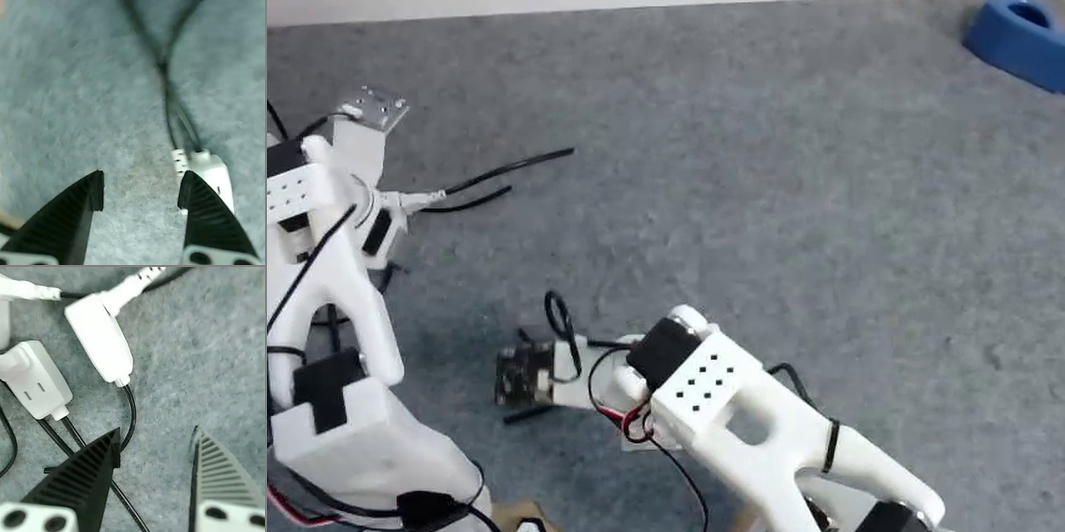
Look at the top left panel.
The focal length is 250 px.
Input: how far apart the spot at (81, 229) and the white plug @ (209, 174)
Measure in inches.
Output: 4.0 in
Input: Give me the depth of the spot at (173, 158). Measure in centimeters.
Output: 17.9 cm
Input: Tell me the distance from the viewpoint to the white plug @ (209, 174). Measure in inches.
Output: 6.6 in
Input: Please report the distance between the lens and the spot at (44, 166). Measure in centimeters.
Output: 17.2 cm
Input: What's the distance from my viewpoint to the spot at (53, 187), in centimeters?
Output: 18.0 cm
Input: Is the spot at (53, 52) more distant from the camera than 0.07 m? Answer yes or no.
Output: yes
